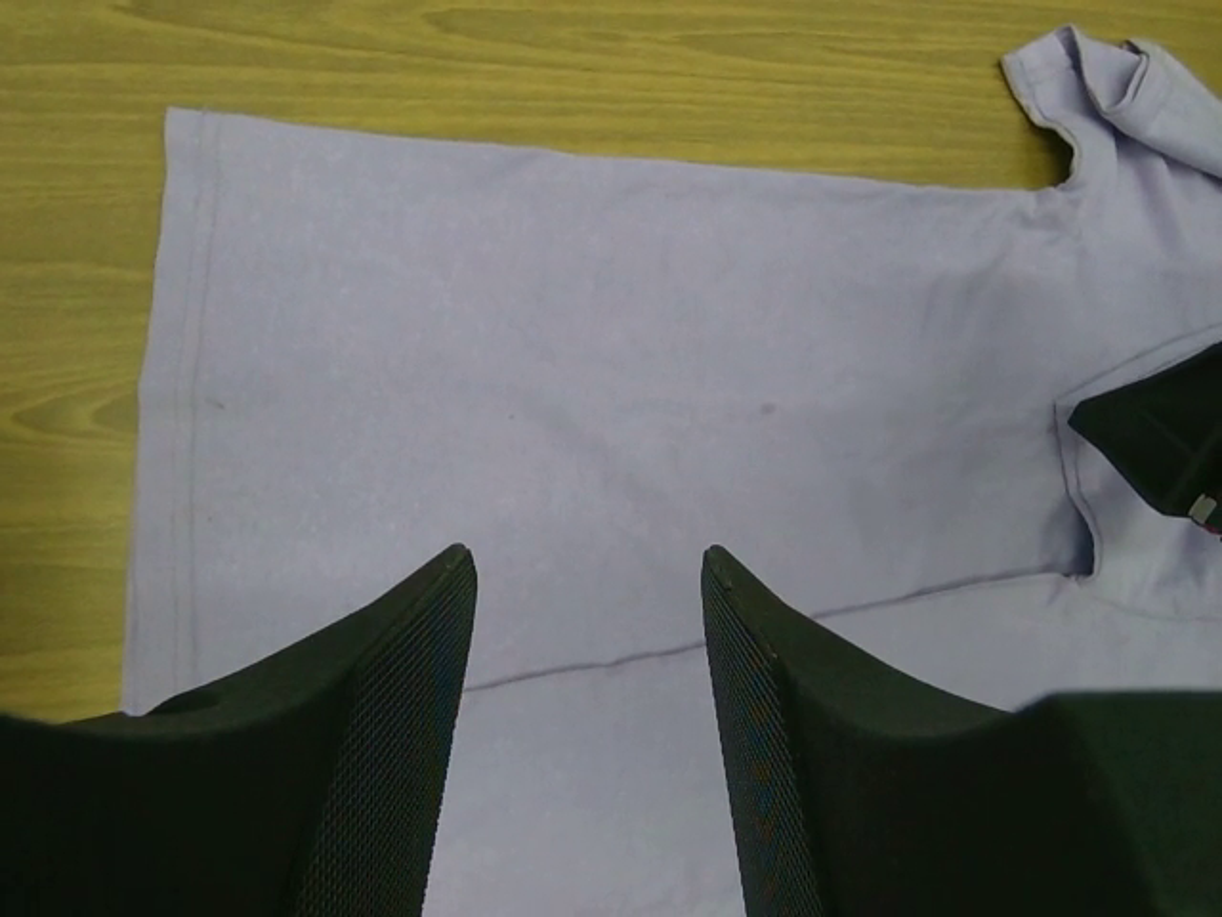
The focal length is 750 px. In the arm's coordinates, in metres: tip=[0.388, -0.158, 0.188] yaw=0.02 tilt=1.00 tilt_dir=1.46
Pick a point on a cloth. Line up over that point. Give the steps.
Cloth: at (583, 367)
Spot straight below the gripper: (522, 556)
Error right in the image ≈ 0.025 m
Error up in the image ≈ 0.082 m
Image right, in the arm's axes = (cos(yaw), sin(yaw)) = (cos(0.02), sin(0.02)) = (1.000, 0.020)
Image up, in the arm's axes = (-sin(yaw), cos(yaw)) = (-0.020, 1.000)
Move = error right * image right + error up * image up = 0.025 * (1.000, 0.020) + 0.082 * (-0.020, 1.000) = (0.023, 0.083) m
New position = tip + move = (0.388, -0.158) + (0.023, 0.083) = (0.411, -0.075) m
Length of the move = sqrt(0.023^2 + 0.083^2) = 0.086 m
Lined up already (within 0.02 m)? 0.086 >= 0.02, so no
